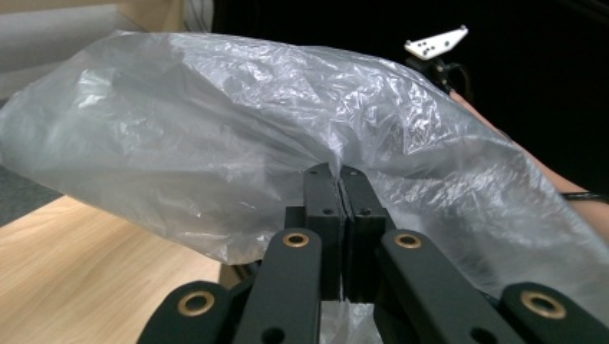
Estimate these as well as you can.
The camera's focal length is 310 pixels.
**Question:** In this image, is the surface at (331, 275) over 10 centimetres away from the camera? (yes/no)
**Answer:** No.

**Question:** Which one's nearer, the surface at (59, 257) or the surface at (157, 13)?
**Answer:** The surface at (59, 257).

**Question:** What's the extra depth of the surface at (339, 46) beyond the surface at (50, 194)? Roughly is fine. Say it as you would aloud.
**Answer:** Twenty-six centimetres.

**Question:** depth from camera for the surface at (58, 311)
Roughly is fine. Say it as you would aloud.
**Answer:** Thirty-seven centimetres.

